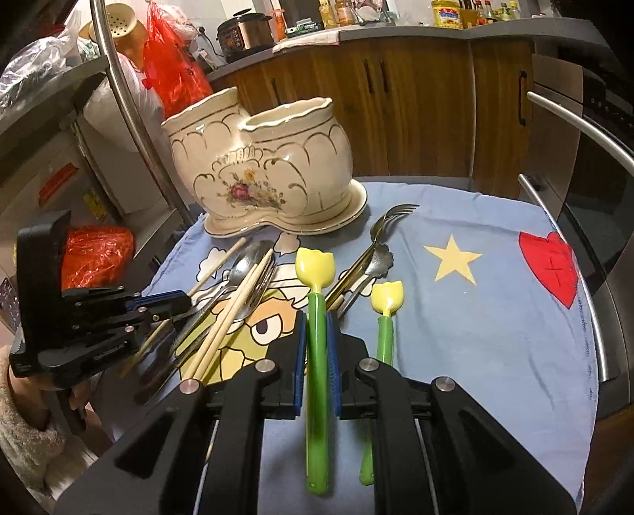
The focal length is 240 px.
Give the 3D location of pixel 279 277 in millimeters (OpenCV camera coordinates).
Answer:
(-30, 15, 211)

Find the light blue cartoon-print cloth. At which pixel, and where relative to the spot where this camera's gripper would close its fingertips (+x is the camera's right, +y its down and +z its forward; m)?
(495,317), offset (0.125, 0.003, 0.003)

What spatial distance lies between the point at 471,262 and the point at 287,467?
0.20 meters

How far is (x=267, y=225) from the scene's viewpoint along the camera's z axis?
25.9cm

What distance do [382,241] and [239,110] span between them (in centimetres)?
17.7

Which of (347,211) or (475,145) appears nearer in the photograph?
(347,211)

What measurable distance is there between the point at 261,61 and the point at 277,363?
1145 millimetres

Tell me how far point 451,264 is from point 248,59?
1112mm

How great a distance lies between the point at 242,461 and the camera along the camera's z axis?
4.0 centimetres

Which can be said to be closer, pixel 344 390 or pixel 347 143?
pixel 344 390

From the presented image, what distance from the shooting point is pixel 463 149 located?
2.785 feet

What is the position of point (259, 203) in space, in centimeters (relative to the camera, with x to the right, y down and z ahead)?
(-5.1, -5.3, 21.8)

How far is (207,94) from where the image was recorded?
2.453 feet

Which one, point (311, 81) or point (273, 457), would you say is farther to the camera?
point (311, 81)

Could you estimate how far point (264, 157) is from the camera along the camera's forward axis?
0.563 ft

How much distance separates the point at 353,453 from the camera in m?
0.10

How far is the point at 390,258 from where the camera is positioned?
0.19m

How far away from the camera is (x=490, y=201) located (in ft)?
0.68
